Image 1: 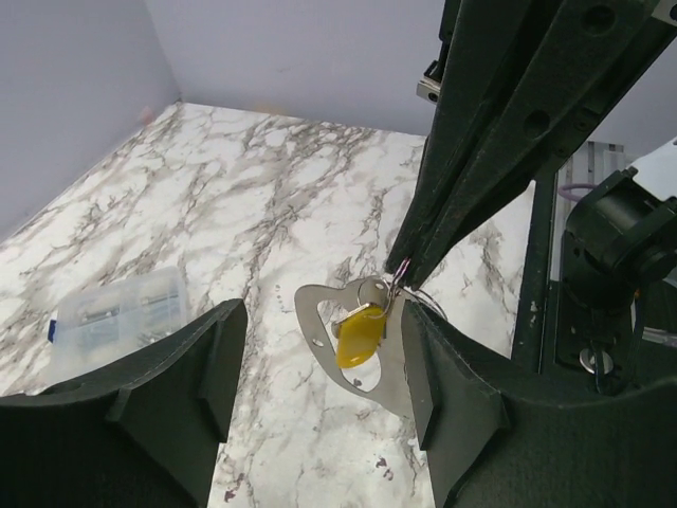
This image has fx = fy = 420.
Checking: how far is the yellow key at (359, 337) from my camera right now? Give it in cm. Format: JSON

{"estimate_cm": 18.8}

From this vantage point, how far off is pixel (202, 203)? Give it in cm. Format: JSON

{"estimate_cm": 62.0}

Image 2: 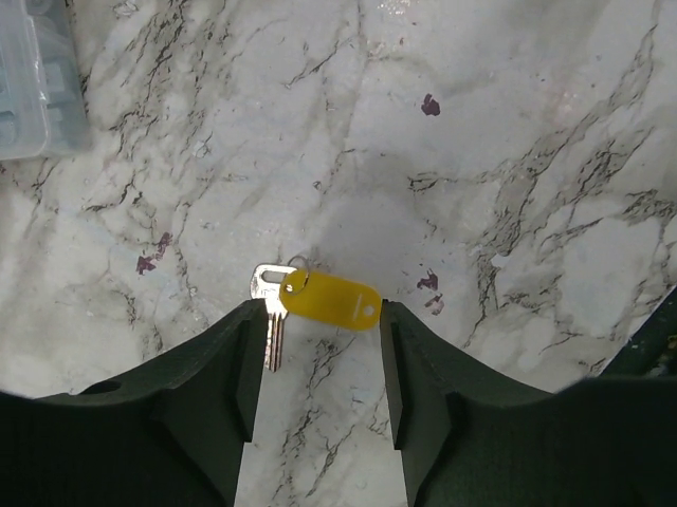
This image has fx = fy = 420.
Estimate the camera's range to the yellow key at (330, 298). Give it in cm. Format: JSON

{"estimate_cm": 19.1}

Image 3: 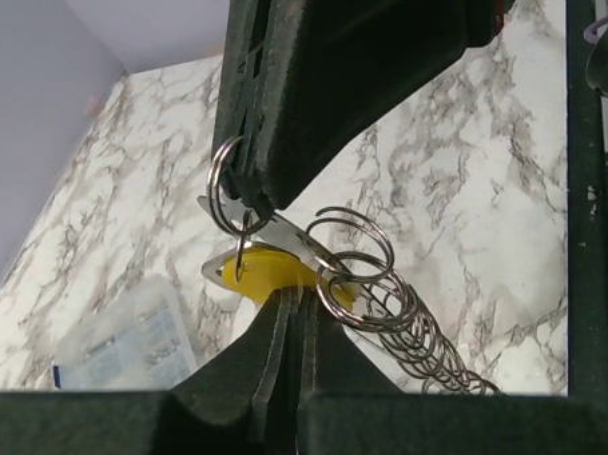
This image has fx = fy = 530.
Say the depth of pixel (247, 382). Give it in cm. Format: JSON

{"estimate_cm": 8.2}

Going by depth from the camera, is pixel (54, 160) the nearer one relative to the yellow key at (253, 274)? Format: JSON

{"estimate": false}

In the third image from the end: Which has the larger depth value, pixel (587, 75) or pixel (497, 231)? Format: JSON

{"estimate": "pixel (497, 231)"}

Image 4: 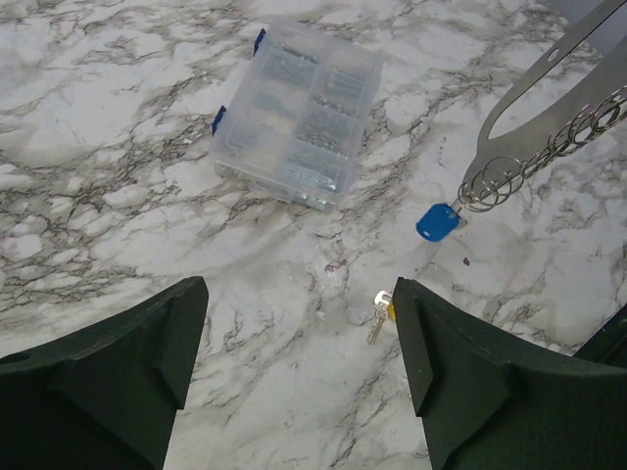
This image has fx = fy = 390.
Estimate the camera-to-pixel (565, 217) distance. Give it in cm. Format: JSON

{"estimate_cm": 46.0}

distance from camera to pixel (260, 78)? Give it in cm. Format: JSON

{"estimate_cm": 42.2}

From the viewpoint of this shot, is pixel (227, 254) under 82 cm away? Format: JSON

{"estimate": true}

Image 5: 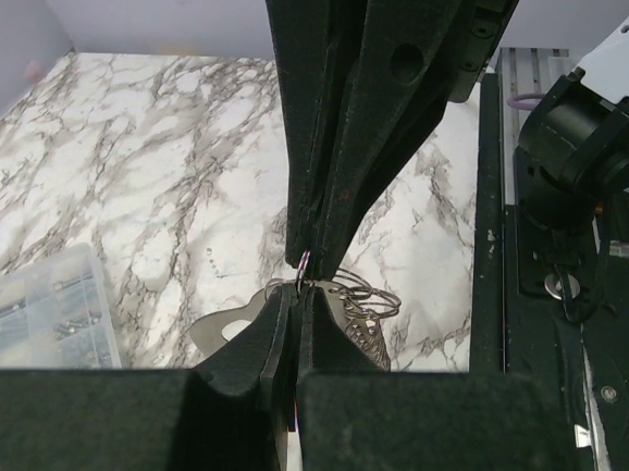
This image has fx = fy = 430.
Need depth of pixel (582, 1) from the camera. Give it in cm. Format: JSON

{"estimate_cm": 55.6}

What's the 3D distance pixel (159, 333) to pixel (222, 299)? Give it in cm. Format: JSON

{"estimate_cm": 6.7}

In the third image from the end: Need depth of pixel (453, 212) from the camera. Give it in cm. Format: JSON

{"estimate_cm": 48.2}

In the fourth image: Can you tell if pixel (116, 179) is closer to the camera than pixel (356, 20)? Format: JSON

{"estimate": true}

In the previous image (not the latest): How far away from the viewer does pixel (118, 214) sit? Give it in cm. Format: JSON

{"estimate_cm": 35.0}

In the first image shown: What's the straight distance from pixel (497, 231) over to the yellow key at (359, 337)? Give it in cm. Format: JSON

{"estimate_cm": 41.0}

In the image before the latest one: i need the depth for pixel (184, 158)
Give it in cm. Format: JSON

{"estimate_cm": 38.6}

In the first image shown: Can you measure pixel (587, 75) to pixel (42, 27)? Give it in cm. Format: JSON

{"estimate_cm": 74.6}

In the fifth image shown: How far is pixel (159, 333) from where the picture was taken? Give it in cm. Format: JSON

{"estimate_cm": 40.7}

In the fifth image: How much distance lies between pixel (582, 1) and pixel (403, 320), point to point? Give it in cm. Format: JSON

{"estimate_cm": 50.1}

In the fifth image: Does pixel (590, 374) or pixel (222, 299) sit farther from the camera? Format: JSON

{"estimate": "pixel (222, 299)"}

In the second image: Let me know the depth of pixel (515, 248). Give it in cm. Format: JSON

{"estimate_cm": 18.8}

